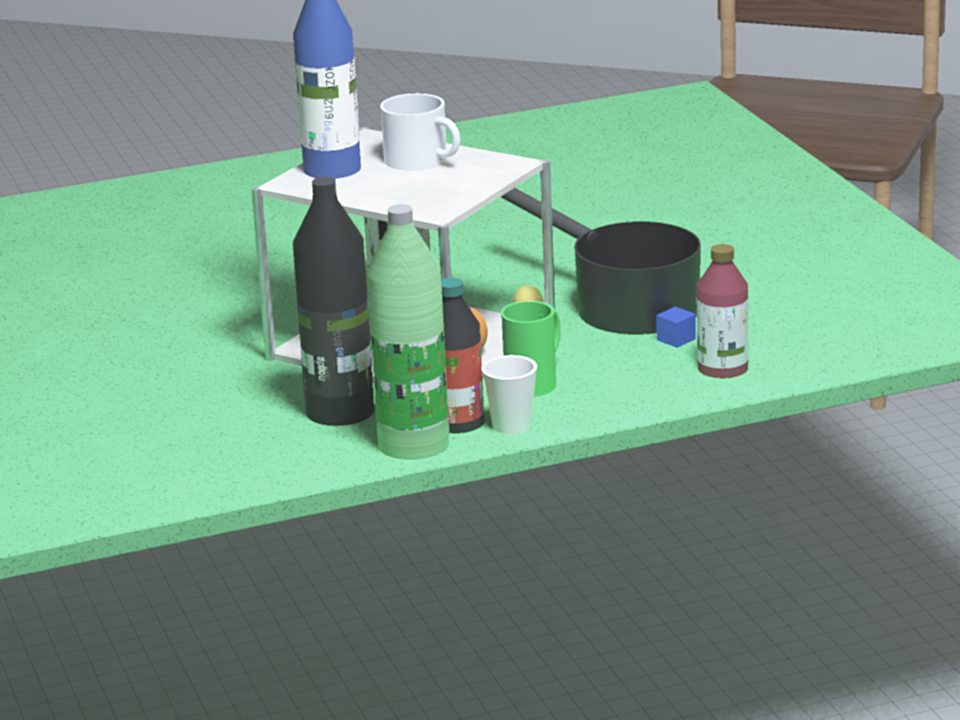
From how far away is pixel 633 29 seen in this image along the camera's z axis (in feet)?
21.187

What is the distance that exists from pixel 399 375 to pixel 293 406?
0.803ft

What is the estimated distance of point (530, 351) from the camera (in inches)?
133.48

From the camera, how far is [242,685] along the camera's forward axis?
13.213 ft

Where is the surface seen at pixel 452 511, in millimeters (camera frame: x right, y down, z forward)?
(-46, 253, 4497)

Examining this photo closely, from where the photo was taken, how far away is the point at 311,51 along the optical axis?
11.159 ft

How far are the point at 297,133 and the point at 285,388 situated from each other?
2.784 meters

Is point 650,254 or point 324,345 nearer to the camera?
point 324,345

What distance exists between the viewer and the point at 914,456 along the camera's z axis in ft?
15.109

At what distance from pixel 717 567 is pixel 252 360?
41.42 inches

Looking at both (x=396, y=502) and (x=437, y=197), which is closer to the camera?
(x=437, y=197)

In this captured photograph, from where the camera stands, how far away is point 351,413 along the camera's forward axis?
336.2cm

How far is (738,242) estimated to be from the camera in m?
3.847

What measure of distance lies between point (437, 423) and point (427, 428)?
15 millimetres

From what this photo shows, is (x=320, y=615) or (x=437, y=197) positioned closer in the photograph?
(x=437, y=197)

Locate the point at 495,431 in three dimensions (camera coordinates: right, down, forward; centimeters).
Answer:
(1.9, 8.8, 333.3)

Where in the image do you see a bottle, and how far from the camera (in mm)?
[722, 317], 3405 mm

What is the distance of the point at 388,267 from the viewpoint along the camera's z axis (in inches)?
125.17
